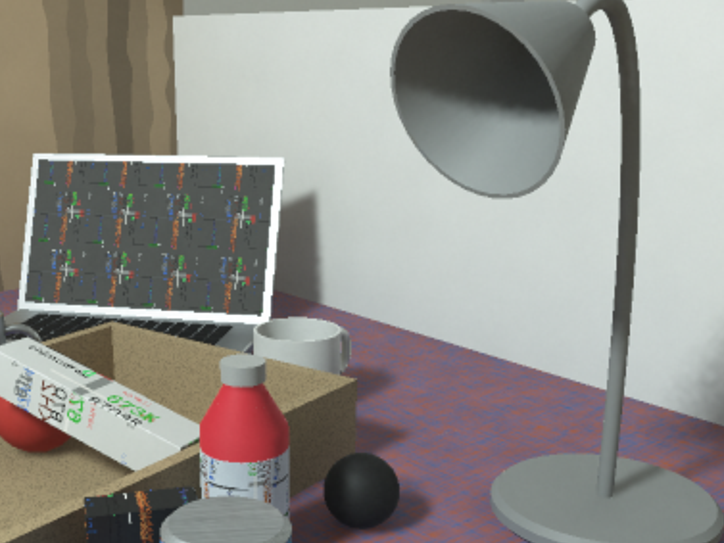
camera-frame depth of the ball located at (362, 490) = 0.7 metres
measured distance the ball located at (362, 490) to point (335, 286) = 0.7 metres
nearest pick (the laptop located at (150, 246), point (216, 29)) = The laptop located at (150, 246)
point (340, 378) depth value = 0.8 metres
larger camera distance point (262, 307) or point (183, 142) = Point (183, 142)
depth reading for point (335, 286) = 1.4 metres
